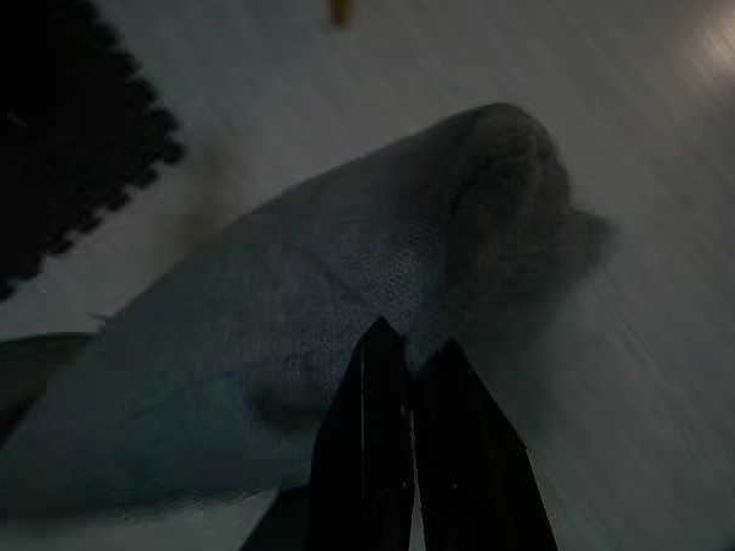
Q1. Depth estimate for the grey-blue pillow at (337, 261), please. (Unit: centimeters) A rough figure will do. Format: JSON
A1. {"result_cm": 11}

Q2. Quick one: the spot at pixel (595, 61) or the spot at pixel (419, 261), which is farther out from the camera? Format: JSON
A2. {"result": "spot at pixel (595, 61)"}

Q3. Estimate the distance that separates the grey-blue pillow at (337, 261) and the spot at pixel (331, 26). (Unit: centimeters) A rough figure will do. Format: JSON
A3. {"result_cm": 63}

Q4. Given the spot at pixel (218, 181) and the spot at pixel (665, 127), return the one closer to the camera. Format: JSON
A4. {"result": "spot at pixel (665, 127)"}

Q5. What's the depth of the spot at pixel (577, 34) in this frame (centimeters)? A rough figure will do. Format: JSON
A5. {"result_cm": 59}

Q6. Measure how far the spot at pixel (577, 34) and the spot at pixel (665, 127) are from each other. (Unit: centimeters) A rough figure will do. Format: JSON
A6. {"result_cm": 15}

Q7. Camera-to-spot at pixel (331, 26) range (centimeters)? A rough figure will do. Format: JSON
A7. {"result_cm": 65}

